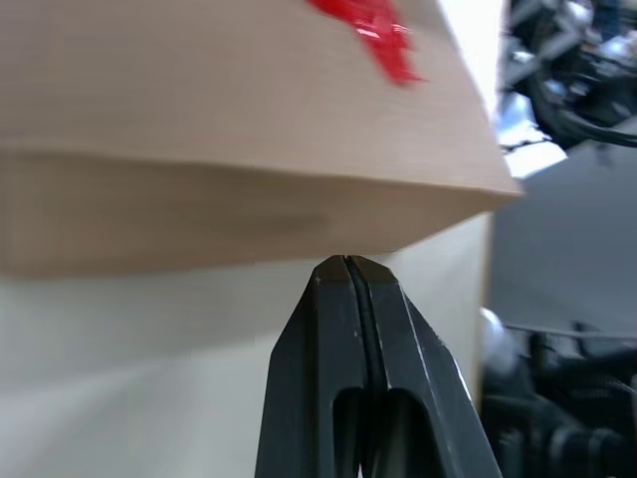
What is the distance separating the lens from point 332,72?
4.06 inches

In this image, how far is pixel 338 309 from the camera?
0.225 feet

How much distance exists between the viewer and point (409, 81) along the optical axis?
125 mm

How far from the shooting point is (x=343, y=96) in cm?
10.1

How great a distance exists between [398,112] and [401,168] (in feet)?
0.07

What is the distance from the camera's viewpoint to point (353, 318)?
0.07m

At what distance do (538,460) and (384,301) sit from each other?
32.1 centimetres

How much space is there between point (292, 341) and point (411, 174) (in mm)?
57

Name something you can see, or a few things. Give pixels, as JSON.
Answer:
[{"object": "carton wall", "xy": [198, 199]}]

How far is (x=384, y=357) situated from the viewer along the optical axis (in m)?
0.06

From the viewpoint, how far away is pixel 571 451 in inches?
11.54

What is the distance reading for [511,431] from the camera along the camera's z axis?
31.9 centimetres

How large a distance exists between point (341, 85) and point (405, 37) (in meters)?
0.05

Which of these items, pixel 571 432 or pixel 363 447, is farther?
pixel 571 432

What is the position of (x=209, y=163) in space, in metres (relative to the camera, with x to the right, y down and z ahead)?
(-0.019, -0.013, 0.068)

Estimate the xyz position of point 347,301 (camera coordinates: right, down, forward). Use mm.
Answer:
(5, 11, 70)
